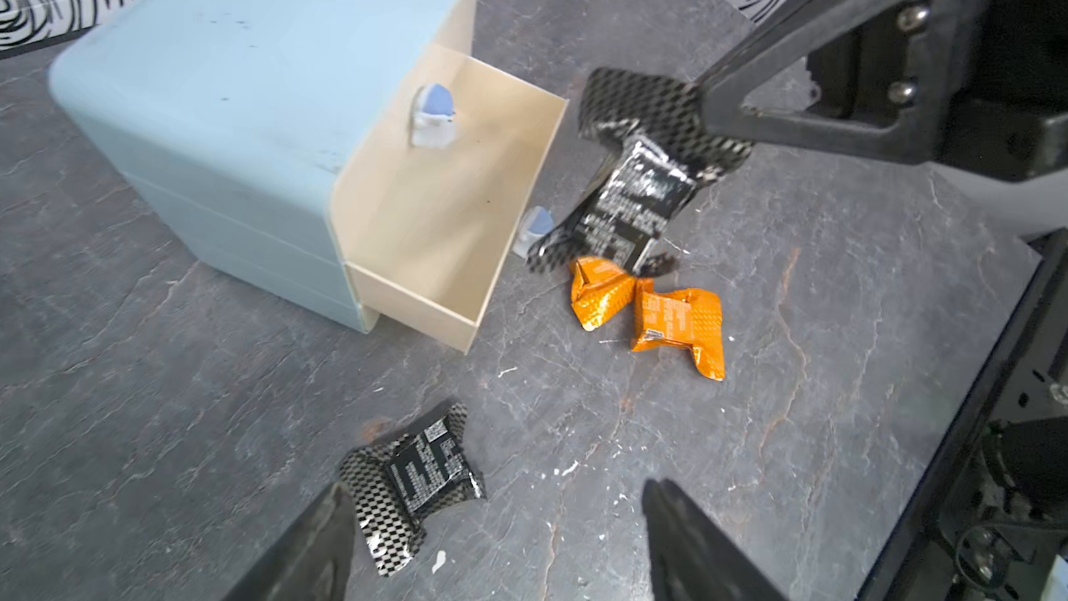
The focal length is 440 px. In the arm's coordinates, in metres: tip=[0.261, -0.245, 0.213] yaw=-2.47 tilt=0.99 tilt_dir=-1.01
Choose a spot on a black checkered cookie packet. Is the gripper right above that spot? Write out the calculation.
Black checkered cookie packet: at (392, 526)
Where the gripper would land: (443, 509)
Gap right in the picture ≈ -0.030 m
Gap up in the picture ≈ -0.008 m
Picture right, in the arm's axes = (cos(yaw), sin(yaw)) = (cos(-2.47), sin(-2.47)) = (-0.783, -0.622)
Picture up, in the arm's axes = (-sin(yaw), cos(yaw)) = (0.622, -0.783)
Move = gap right × picture right + gap up × picture up = -0.030 × (-0.783, -0.622) + (-0.008) × (0.622, -0.783) = (0.019, 0.025) m
New position = tip + move = (0.261, -0.245) + (0.019, 0.025) = (0.280, -0.220) m
Distance to move = √(0.019² + 0.025²) = 0.031 m
Lined up (within 0.02 m)? 0.031 ≥ 0.02, so no
